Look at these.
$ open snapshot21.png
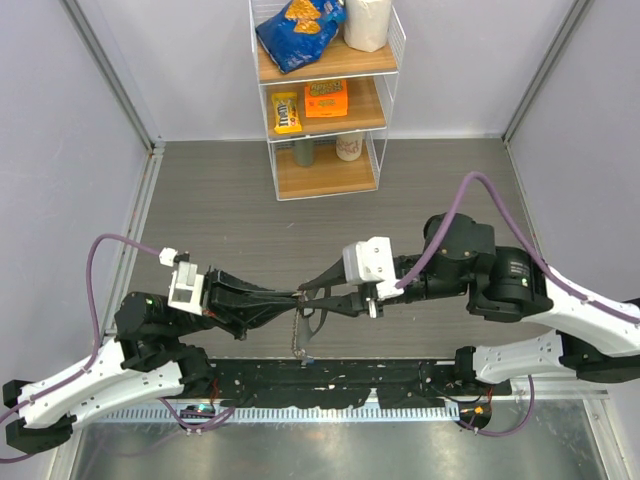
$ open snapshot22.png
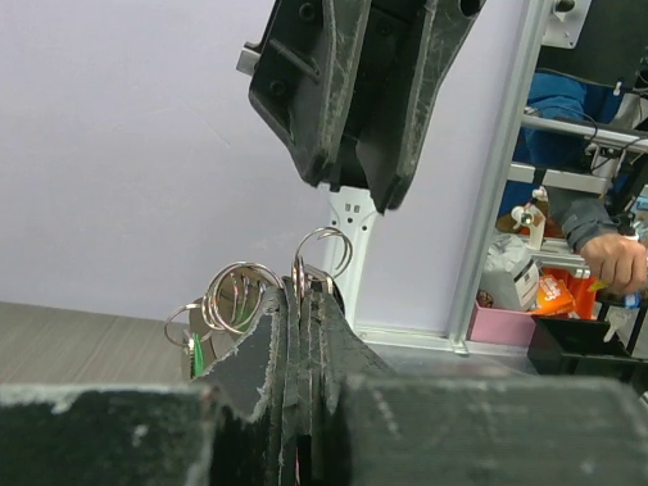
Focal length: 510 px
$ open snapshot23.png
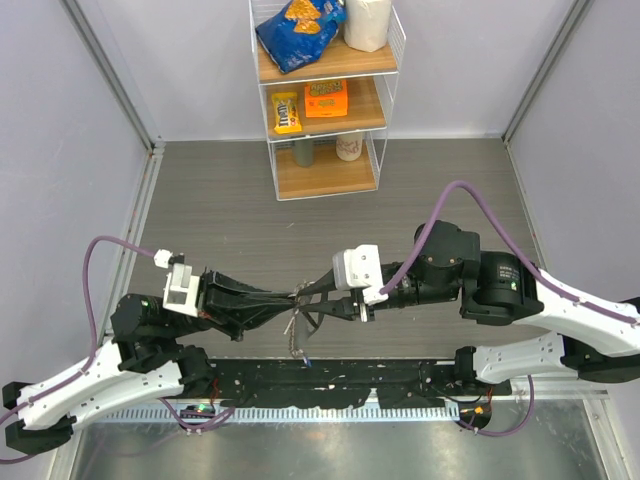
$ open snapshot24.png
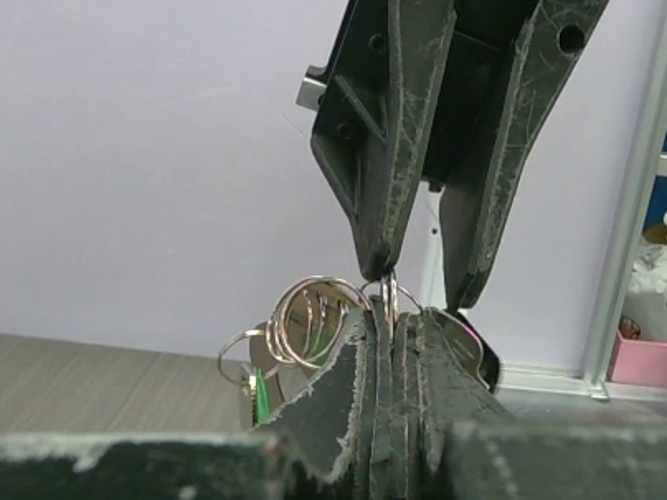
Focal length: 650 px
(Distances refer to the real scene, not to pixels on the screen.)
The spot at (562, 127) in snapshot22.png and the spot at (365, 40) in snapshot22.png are seven hundred fifty-five millimetres apart.
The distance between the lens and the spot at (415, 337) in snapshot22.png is eight hundred ninety-four millimetres.
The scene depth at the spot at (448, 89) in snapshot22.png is seven hundred sixty-four millimetres.
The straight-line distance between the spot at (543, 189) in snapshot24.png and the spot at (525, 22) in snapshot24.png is six hundred sixty-one millimetres.
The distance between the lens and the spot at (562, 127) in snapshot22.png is eight hundred thirty-six millimetres.
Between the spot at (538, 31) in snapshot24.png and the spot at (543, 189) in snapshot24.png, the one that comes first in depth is the spot at (538, 31) in snapshot24.png.
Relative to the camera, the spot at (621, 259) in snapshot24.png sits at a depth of eight hundred two millimetres.
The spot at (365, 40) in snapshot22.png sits one hundred ninety-four millimetres from the camera.
